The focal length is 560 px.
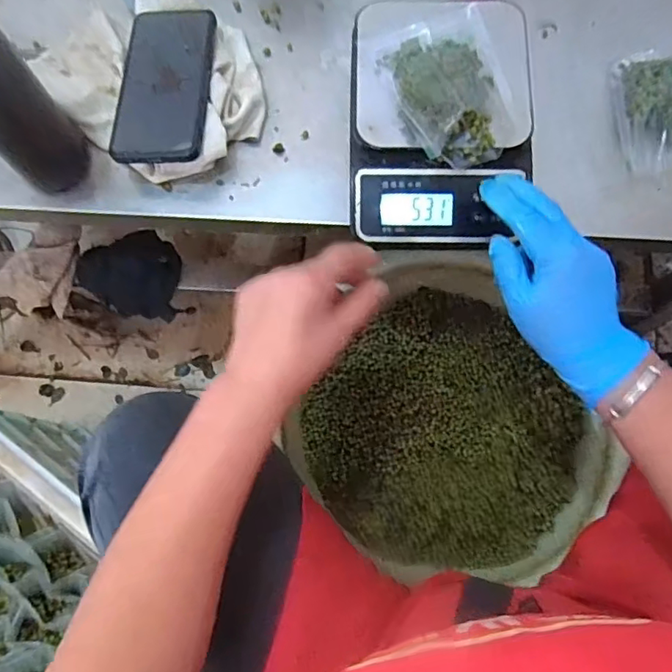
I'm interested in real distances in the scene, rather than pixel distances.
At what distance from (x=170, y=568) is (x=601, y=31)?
58.6 centimetres

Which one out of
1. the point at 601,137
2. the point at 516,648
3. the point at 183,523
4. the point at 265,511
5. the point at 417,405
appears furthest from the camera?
the point at 417,405

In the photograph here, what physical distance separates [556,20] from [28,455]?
709 mm

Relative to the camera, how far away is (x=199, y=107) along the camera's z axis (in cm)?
50.6

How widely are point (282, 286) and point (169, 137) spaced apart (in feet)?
0.710

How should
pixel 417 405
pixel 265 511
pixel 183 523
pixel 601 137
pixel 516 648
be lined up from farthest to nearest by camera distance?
pixel 417 405 → pixel 601 137 → pixel 265 511 → pixel 183 523 → pixel 516 648

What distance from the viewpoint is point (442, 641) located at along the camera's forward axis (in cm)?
26.9

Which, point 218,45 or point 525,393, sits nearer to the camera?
point 218,45

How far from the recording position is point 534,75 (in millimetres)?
544

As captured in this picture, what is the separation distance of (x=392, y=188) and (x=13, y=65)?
29.6cm

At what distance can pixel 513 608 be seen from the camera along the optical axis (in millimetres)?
359

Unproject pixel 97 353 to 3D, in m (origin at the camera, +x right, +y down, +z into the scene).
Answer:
(-0.393, 0.031, 0.944)

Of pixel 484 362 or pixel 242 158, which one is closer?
pixel 242 158

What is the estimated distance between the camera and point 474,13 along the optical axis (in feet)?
1.563

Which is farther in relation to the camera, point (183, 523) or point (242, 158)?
point (242, 158)

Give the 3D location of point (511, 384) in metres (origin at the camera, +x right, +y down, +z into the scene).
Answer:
(0.201, 0.057, 0.630)

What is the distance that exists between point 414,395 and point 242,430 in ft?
1.028

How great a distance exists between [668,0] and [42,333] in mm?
956

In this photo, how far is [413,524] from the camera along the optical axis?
592 millimetres

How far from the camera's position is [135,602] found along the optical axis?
0.303 meters

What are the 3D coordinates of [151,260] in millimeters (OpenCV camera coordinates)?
(-238, -97, 744)

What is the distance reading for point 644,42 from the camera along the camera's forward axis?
52.6 centimetres

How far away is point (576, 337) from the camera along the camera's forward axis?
368 mm
